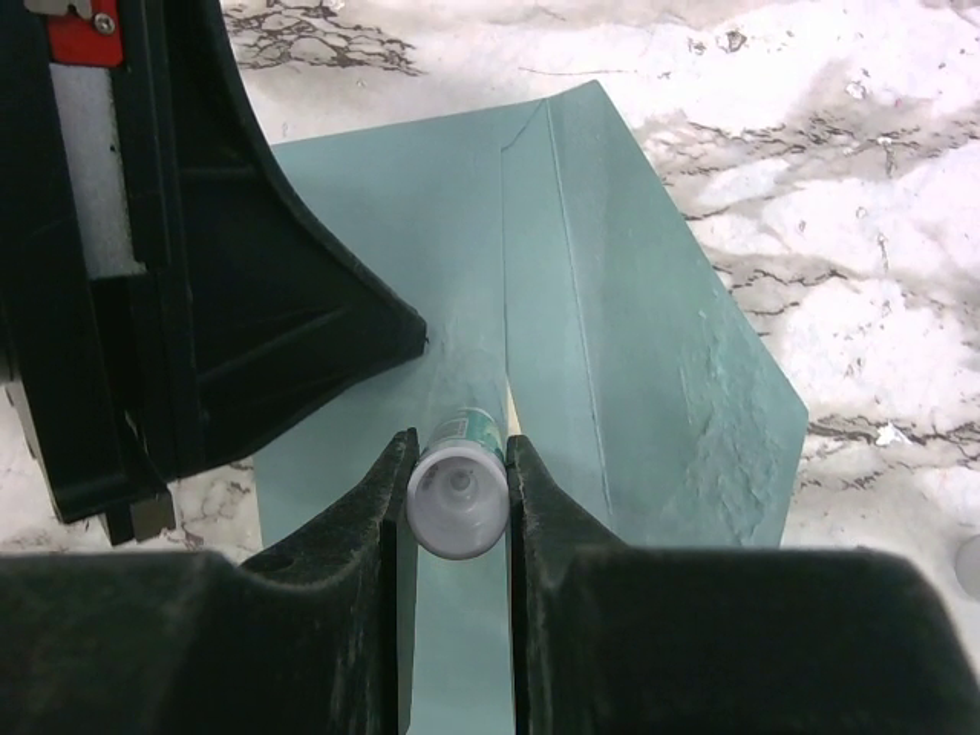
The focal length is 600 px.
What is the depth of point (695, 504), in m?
0.177
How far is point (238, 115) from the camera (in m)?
0.103
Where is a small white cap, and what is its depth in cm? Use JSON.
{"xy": [457, 486], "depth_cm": 10.8}
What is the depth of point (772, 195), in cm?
18.9
